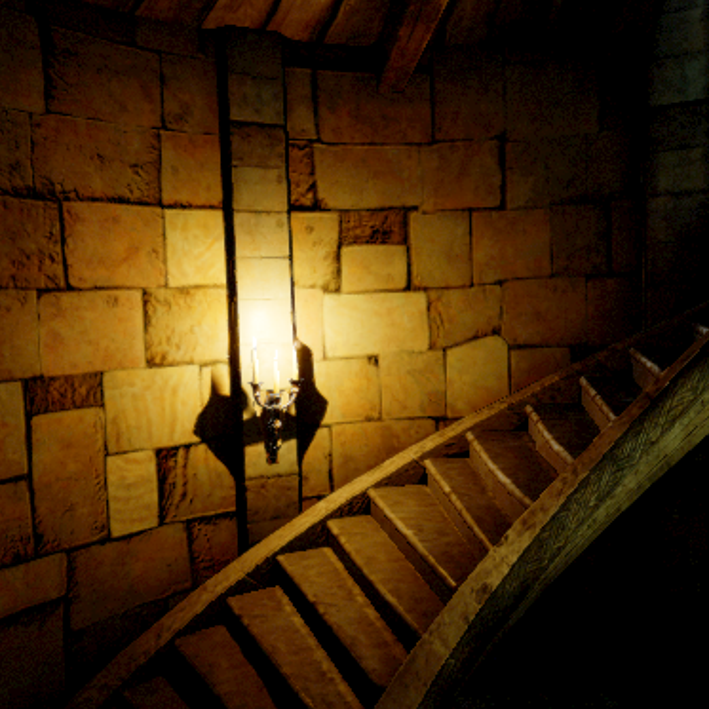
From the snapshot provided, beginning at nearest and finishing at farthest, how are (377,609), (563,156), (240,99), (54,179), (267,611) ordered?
(377,609) → (54,179) → (267,611) → (240,99) → (563,156)

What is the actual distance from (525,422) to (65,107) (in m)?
4.36

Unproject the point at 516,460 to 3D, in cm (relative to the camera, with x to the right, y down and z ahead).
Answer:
(112, 73, 426)

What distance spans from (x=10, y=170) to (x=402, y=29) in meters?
2.86

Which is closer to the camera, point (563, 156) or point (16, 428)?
point (16, 428)

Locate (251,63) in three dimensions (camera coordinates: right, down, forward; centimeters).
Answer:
(-84, -240, 492)

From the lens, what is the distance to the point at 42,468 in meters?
4.30

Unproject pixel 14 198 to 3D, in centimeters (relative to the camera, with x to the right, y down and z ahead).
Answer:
(-233, -107, 409)

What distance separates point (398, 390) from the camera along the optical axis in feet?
18.4

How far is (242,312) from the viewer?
5016 mm

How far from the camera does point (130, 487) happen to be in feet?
15.6

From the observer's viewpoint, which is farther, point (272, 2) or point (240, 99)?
point (240, 99)

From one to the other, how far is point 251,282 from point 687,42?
4.02 metres

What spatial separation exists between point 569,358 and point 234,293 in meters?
3.02

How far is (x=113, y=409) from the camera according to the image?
15.2 feet

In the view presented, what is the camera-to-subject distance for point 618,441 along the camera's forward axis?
296 cm

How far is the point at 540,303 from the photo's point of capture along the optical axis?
5531mm

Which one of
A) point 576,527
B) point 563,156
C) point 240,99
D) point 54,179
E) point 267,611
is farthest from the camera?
point 563,156

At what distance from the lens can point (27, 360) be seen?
4.19m

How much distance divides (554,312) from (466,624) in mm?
3265

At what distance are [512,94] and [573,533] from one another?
4.02 metres

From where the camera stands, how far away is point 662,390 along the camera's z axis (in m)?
2.89

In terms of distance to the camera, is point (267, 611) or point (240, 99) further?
point (240, 99)
